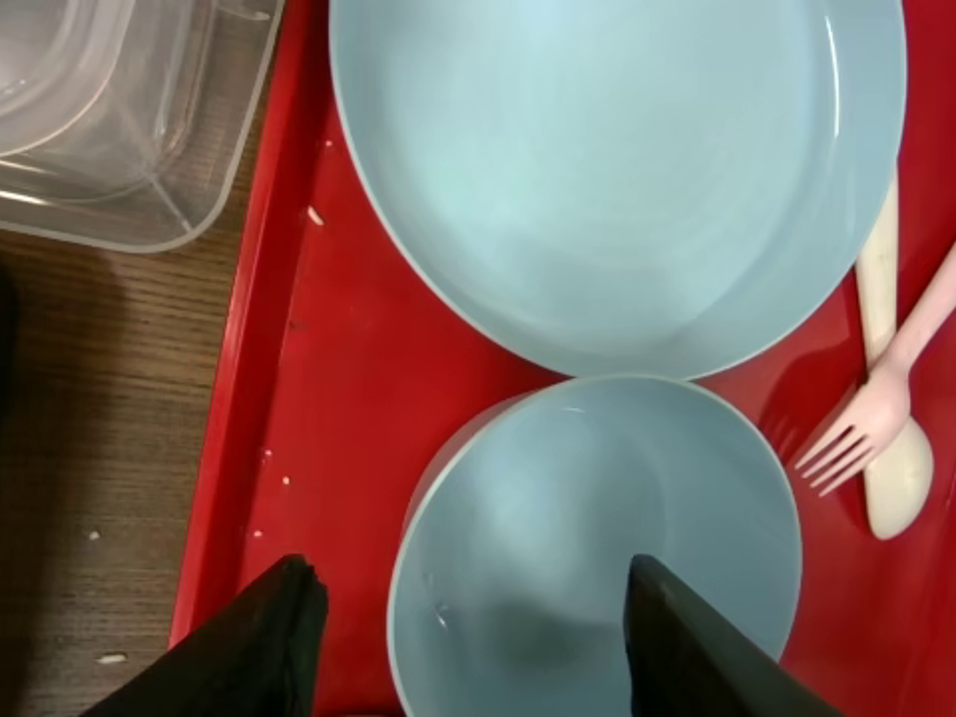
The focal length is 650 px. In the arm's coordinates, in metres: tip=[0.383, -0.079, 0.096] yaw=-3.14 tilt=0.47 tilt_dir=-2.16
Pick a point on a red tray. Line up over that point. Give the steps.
Red tray: pixel (357, 375)
Going straight down, the gripper lands at: (378, 448)
Error right in the image ≈ -0.006 m
Error up in the image ≈ 0.022 m
Image right, in the arm's axes = (cos(yaw), sin(yaw)) = (cos(-3.14), sin(-3.14)) = (-1.000, -0.002)
Image up, in the arm's axes = (-sin(yaw), cos(yaw)) = (0.002, -1.000)
Move = error right * image right + error up * image up = -0.006 * (-1.000, -0.002) + 0.022 * (0.002, -1.000) = (0.006, -0.022) m
New position = tip + move = (0.383, -0.079) + (0.006, -0.022) = (0.389, -0.101) m
Distance to move = sqrt(0.006^2 + (-0.022)^2) = 0.023 m
Lined up before the move (within 0.02 m)? 0.023 >= 0.02, so no
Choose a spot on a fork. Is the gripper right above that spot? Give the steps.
Fork: pixel (865, 427)
Going straight down, the gripper lands at: (378, 448)
Error right in the image ≈ 0.165 m
Error up in the image ≈ 0.004 m
Image right, in the arm's axes = (cos(yaw), sin(yaw)) = (cos(-3.14), sin(-3.14)) = (-1.000, -0.002)
Image up, in the arm's axes = (-sin(yaw), cos(yaw)) = (0.002, -1.000)
Move = error right * image right + error up * image up = 0.165 * (-1.000, -0.002) + 0.004 * (0.002, -1.000) = (-0.165, -0.004) m
New position = tip + move = (0.383, -0.079) + (-0.165, -0.004) = (0.218, -0.083) m
Distance to move = sqrt((-0.165)^2 + (-0.004)^2) = 0.165 m
Lined up (within 0.02 m)? 0.165 >= 0.02, so no
